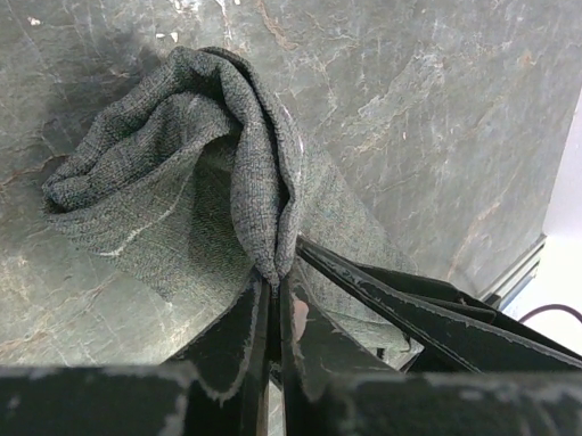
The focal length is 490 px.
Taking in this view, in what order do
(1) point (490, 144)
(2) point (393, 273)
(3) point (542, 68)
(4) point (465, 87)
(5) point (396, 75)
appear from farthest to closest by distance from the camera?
1. (3) point (542, 68)
2. (1) point (490, 144)
3. (4) point (465, 87)
4. (5) point (396, 75)
5. (2) point (393, 273)

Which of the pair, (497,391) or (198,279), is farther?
(198,279)

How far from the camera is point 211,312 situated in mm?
228

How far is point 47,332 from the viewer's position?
6.57 inches

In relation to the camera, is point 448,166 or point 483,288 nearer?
point 448,166

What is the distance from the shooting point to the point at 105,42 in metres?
0.151

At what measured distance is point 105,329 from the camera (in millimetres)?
185

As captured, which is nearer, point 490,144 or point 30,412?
point 30,412

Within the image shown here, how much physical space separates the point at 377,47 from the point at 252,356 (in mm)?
220

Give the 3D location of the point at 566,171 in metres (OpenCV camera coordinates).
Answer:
(0.397, -0.067, 0.713)

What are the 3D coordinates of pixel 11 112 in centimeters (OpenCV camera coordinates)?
(-7.9, -3.0, 13.6)

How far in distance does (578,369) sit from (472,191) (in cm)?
32.6

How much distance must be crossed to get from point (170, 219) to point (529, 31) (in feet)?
1.325

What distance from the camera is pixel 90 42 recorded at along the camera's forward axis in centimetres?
14.7

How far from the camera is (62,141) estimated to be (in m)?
0.150

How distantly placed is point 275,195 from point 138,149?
4.7 centimetres

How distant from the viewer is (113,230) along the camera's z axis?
148 mm

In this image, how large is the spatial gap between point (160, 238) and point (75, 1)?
74mm

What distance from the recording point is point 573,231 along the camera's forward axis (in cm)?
73.6

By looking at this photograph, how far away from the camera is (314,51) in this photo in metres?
0.226

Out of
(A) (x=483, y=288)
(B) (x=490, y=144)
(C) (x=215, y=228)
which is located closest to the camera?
(C) (x=215, y=228)

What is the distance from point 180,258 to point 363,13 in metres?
0.158

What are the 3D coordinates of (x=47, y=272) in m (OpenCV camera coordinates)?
(-0.080, 0.018, 0.160)
